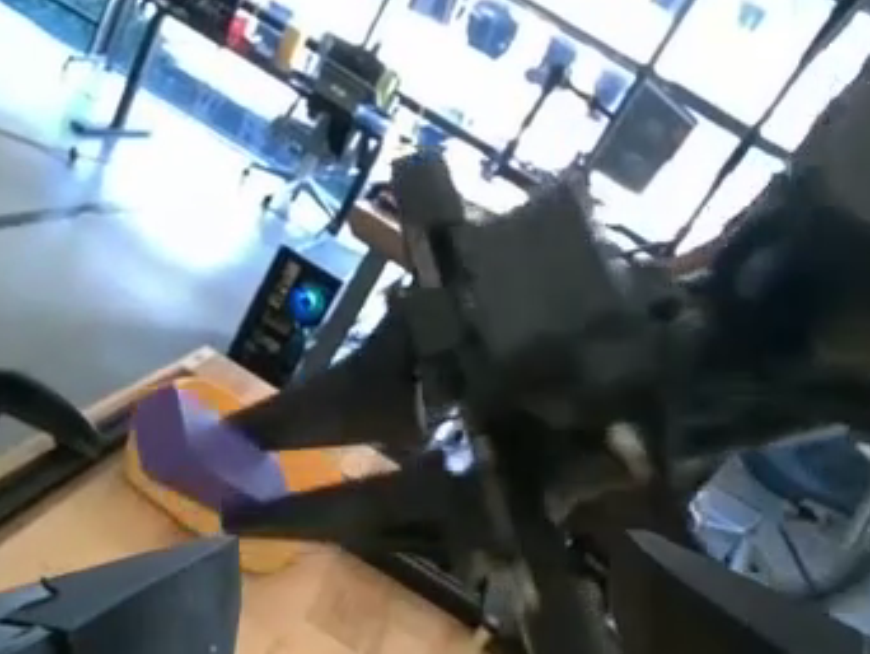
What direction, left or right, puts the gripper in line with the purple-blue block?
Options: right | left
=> left
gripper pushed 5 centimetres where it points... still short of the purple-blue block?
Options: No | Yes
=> Yes
